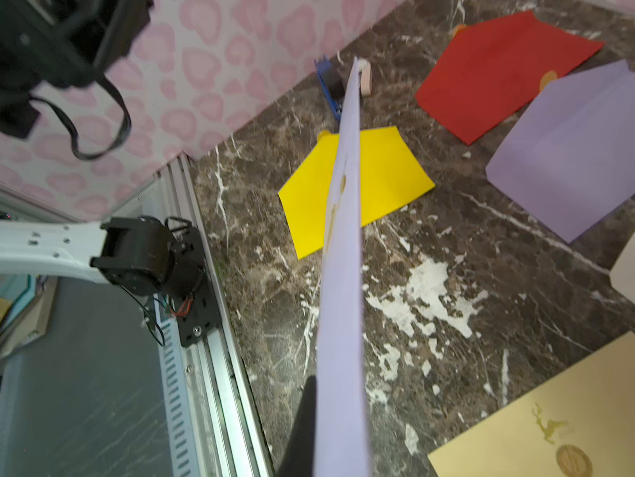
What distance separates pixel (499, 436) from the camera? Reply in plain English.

It's about 25.1 centimeters away.

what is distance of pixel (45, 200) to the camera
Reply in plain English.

57.1 centimeters.

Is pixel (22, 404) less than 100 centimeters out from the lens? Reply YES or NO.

YES

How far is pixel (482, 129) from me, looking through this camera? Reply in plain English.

38.0 centimeters from the camera.

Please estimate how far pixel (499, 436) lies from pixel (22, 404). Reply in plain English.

Approximately 76.0 centimeters.

